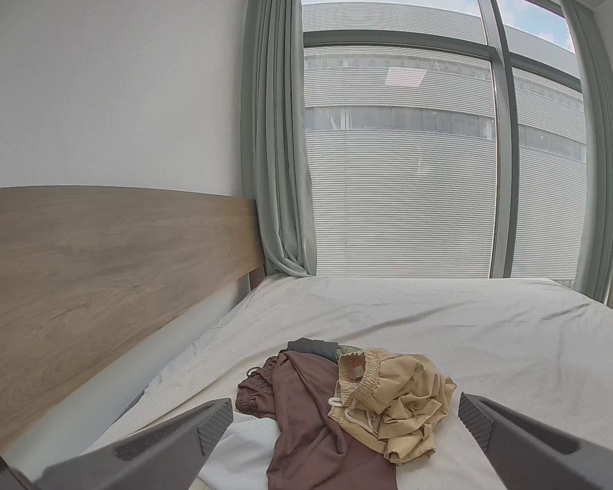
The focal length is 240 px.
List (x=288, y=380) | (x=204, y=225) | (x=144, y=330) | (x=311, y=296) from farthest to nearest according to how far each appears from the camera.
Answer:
(x=311, y=296) > (x=204, y=225) > (x=144, y=330) > (x=288, y=380)

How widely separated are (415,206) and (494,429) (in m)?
1.614

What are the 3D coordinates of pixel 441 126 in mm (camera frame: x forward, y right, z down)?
(1408, 869, -819)

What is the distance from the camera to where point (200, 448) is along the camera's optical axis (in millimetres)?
64

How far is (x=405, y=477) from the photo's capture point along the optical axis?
25.4cm

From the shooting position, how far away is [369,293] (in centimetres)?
114.3

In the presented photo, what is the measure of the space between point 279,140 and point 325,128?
357mm

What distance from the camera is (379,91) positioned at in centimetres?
145.0

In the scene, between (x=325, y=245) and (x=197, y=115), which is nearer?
(x=197, y=115)

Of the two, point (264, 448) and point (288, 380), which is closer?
point (264, 448)

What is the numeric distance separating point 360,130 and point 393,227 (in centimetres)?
67.2

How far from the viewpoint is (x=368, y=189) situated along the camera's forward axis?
1533 millimetres

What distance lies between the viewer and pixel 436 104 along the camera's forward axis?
1.396 m

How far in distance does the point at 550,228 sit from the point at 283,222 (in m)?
1.844

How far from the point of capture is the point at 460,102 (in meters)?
1.361

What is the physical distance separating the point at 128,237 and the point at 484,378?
96.8 cm

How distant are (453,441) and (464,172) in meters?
1.618

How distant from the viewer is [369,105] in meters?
1.472

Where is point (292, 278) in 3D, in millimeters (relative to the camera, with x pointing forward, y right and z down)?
(1408, -82, 193)

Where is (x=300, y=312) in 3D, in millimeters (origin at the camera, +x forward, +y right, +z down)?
(941, -29, 265)

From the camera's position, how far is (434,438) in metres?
0.317

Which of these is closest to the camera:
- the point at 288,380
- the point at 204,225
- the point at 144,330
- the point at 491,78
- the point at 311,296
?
the point at 288,380

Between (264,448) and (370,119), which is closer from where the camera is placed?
(264,448)
